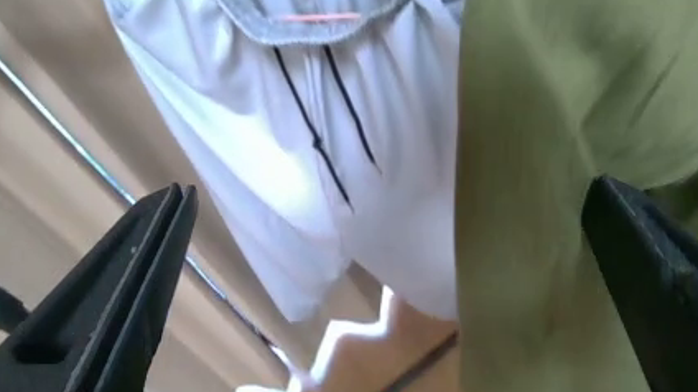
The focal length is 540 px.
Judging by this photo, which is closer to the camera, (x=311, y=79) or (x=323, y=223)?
(x=311, y=79)

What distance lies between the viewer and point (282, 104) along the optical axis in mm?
574

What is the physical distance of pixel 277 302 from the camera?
103.3 cm

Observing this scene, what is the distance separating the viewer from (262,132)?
640 millimetres

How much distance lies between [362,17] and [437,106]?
105 mm

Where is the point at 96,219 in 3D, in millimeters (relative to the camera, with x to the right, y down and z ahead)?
(-379, 36, 803)

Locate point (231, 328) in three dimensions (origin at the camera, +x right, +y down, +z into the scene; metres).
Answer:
(-0.227, 0.255, 1.024)

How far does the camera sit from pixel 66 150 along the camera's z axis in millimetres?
711

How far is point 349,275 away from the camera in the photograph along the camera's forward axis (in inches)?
45.44

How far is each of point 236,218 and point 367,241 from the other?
0.739 ft

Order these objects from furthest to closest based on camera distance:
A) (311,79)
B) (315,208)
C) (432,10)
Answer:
(315,208) → (311,79) → (432,10)

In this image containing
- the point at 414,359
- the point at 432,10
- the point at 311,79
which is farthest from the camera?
the point at 414,359

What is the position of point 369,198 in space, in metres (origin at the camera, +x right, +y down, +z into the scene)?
(0.024, 0.003, 0.628)

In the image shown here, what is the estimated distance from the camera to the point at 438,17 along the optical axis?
1.325ft

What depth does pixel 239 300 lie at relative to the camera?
1016mm

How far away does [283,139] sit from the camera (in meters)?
0.628

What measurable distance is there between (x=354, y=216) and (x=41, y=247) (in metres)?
0.489

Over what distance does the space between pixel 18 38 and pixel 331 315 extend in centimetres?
85.0

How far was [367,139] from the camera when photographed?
1.832 feet

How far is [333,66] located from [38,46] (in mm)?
382

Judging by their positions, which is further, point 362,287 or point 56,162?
point 362,287

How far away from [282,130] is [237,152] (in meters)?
0.080

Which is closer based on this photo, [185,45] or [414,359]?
[185,45]
